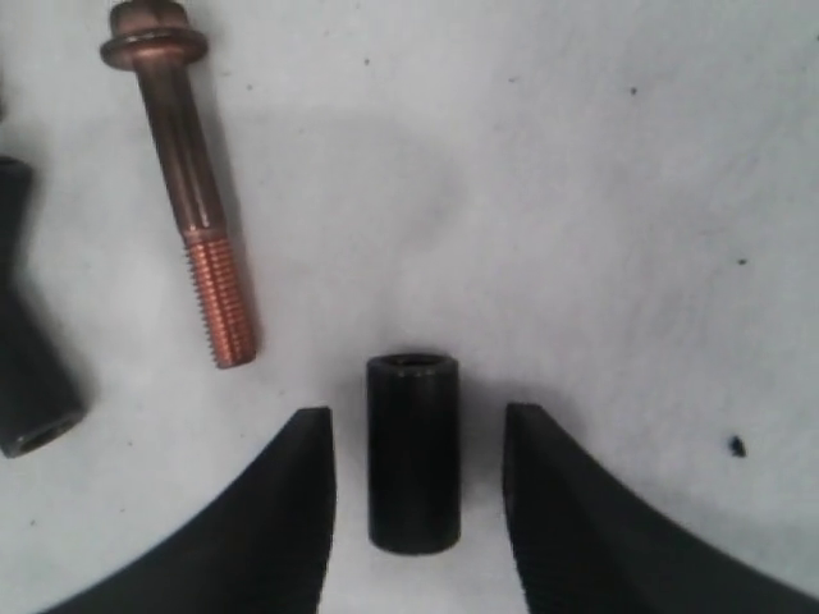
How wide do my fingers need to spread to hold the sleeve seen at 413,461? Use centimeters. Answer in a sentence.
The real-world width of the sleeve seen at 413,461 is close to 2 cm.
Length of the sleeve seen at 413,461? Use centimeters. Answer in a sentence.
The real-world length of the sleeve seen at 413,461 comes to approximately 4 cm.
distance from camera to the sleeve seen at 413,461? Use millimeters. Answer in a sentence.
The sleeve seen at 413,461 has a depth from the camera of 116 mm.
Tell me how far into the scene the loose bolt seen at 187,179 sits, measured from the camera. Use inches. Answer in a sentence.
Seen from the camera, the loose bolt seen at 187,179 lies at a depth of 5 in.
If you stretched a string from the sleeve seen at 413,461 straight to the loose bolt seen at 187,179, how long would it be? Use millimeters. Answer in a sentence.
The direct distance between the sleeve seen at 413,461 and the loose bolt seen at 187,179 works out to 71 mm.
